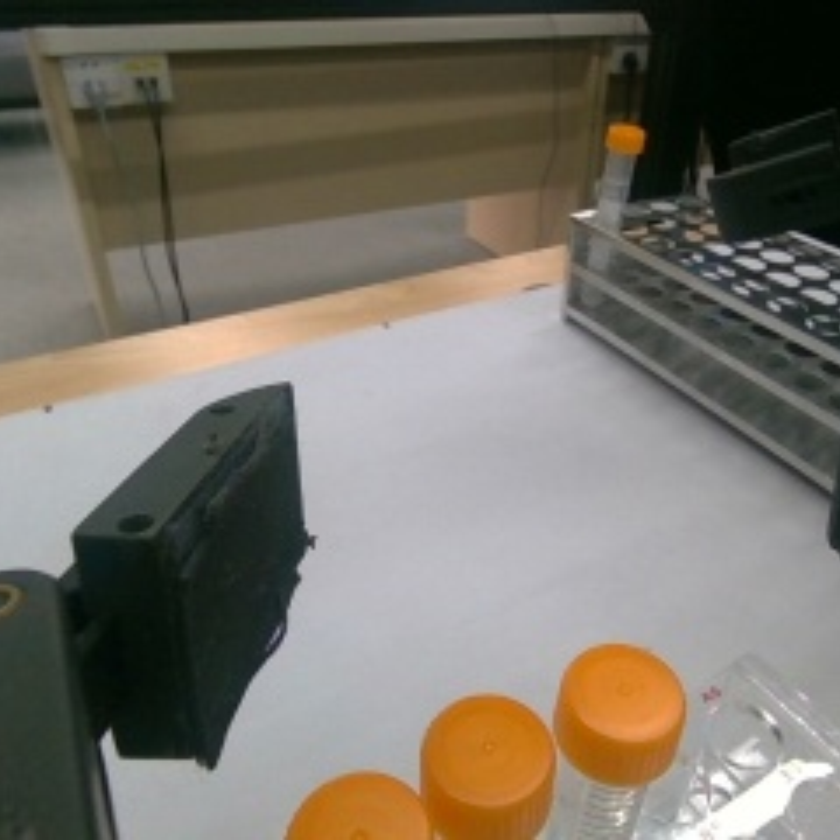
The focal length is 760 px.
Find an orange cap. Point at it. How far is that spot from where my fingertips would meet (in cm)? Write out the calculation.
Where the fingertips would meet: pixel (556, 433), depth ≈ 11.2 cm
Orange cap: pixel (488, 743), depth ≈ 11.4 cm
Forward = object depth - fingertip depth = 11.4 - 11.2 = 0.2 cm
Right of the fingertips ≈ -1.0 cm
Down from the fingertips ≈ 4.7 cm
Total distance = √(forward² + right² + down²) = √(0.2² + (-1.0)² + 4.7²) = 4.8 cm
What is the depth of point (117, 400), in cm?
41.0
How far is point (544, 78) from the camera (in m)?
1.714
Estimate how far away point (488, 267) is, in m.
0.633
